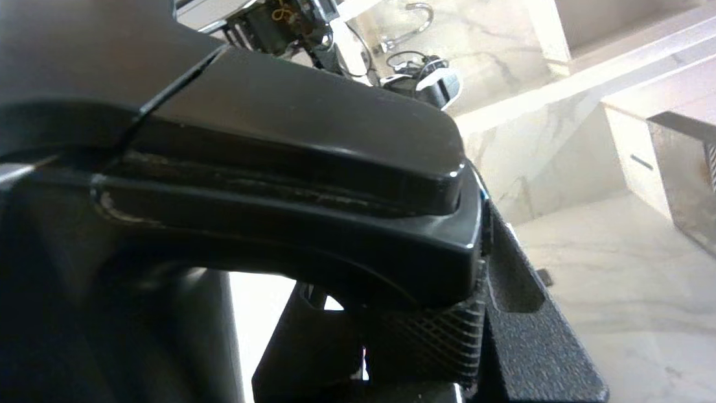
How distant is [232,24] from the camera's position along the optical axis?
992mm

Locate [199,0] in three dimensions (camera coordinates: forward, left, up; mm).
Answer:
(1258, 474, 602)

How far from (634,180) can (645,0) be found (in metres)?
0.73

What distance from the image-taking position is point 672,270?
2.979ft

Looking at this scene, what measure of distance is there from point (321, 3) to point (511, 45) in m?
0.83

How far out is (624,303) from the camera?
2.979 ft

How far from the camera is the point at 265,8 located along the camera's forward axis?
968mm

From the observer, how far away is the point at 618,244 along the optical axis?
3.516ft

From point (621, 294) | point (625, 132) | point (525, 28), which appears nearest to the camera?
point (621, 294)

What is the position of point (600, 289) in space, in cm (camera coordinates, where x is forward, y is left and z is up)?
(98.0, -58.8, -21.4)

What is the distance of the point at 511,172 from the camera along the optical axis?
4.347ft

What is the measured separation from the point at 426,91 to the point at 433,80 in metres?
0.03

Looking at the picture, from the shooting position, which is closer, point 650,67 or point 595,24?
point 650,67

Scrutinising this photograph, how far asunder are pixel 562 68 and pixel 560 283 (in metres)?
0.79

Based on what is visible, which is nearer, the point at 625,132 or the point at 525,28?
the point at 625,132

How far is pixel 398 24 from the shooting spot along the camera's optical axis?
4.914 ft

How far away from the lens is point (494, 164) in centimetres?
132.4
